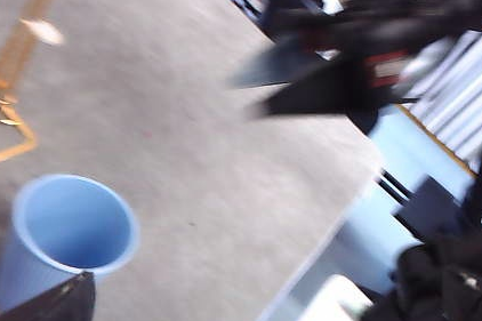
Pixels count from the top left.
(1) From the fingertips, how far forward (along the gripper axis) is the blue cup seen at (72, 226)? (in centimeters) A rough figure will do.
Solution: 26 centimeters
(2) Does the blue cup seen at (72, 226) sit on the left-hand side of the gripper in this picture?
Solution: yes
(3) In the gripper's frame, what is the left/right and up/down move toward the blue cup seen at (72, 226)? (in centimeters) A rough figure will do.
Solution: 16 centimeters to the left / 11 centimeters down
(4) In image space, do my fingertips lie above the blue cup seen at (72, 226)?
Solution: no
